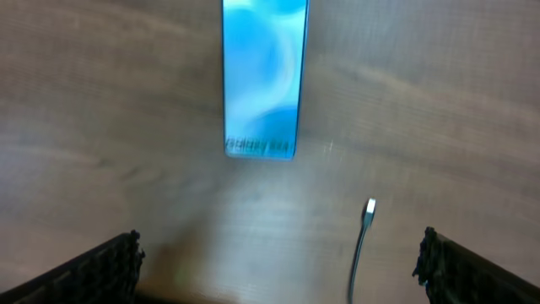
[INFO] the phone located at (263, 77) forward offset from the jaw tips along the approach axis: 190 millimetres.
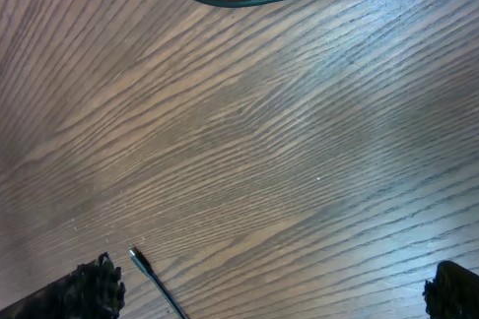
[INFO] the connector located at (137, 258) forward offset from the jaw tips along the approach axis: 177 millimetres.
